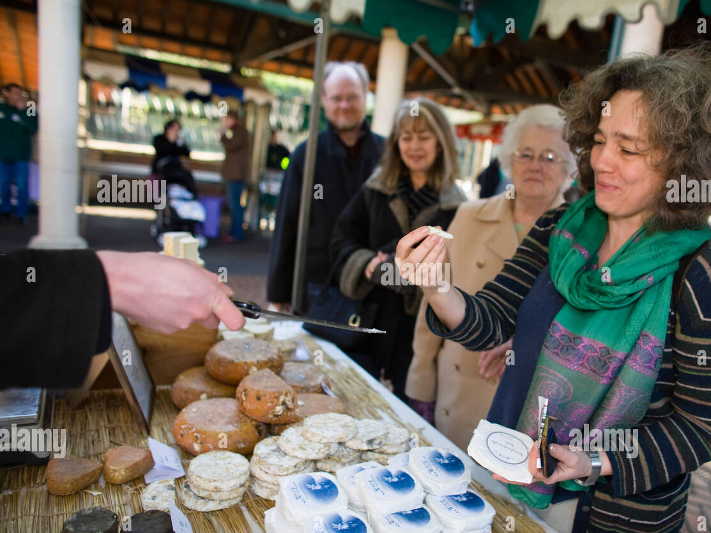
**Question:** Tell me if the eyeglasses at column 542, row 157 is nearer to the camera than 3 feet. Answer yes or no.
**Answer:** no

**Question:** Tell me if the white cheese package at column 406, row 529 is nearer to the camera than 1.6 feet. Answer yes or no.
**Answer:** no

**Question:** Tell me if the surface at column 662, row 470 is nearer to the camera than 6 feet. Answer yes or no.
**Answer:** yes

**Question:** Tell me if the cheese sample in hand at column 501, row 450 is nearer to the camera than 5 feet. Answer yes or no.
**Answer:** yes

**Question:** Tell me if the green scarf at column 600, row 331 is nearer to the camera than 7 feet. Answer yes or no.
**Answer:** yes

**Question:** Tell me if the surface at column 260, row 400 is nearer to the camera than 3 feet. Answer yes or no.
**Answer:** no

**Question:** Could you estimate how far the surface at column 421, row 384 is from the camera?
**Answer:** 6.5 feet

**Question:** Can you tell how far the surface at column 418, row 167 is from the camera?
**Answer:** 6.8 feet

